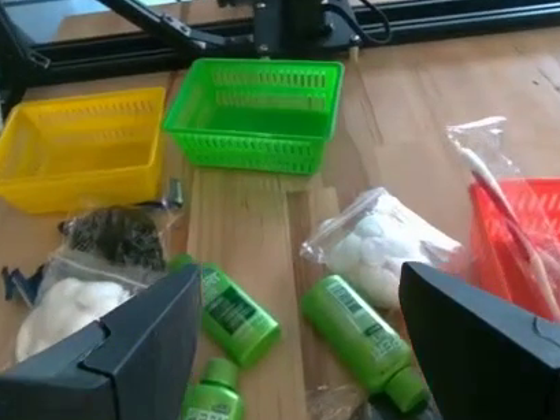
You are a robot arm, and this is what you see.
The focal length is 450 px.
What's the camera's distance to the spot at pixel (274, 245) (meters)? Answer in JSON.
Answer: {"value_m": 0.364}
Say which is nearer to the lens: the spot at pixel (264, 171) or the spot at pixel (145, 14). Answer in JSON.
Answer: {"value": "spot at pixel (264, 171)"}
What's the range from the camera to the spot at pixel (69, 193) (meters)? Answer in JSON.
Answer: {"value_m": 0.376}
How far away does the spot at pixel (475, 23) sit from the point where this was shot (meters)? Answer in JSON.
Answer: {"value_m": 0.529}
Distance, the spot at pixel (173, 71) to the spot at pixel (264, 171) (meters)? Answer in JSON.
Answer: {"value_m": 0.215}
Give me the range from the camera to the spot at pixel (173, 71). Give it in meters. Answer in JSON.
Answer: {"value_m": 0.537}
